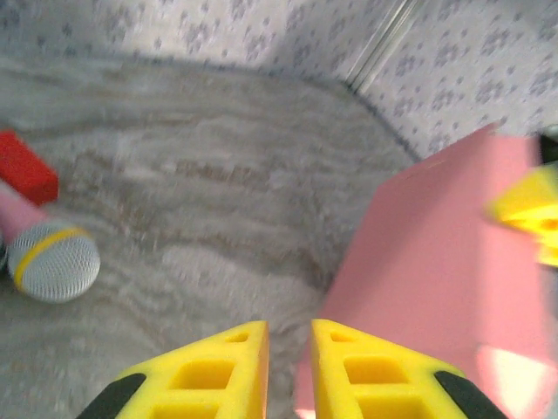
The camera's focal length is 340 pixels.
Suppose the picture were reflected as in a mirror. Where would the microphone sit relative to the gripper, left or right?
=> Right.
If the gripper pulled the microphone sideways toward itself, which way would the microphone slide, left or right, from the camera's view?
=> Right.
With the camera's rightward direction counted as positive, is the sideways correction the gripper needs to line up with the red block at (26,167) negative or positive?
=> Negative.
